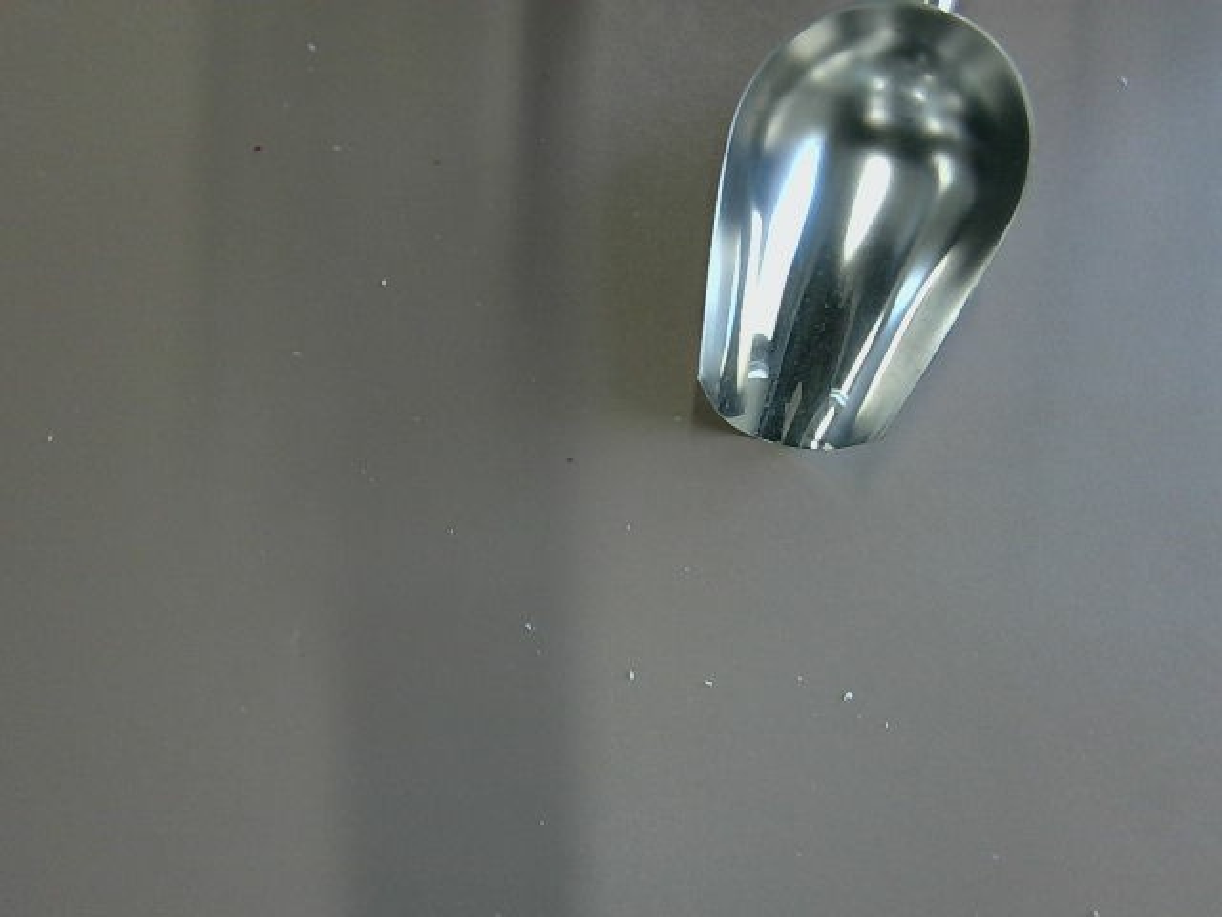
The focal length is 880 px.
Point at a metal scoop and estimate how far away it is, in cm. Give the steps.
Pixel: (860, 251)
Edges: (717, 190), (993, 251)
Span in the image = sqrt((993 - 717)**2 + (251 - 190)**2) = 283 px
Actual span ~ 9.3 cm
Depth = focal length * actual span / span in the image = 880 * 9.3 / 283 = 28.9 cm
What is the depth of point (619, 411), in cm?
32.9
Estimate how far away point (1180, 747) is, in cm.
32.2
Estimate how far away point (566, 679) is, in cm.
33.2
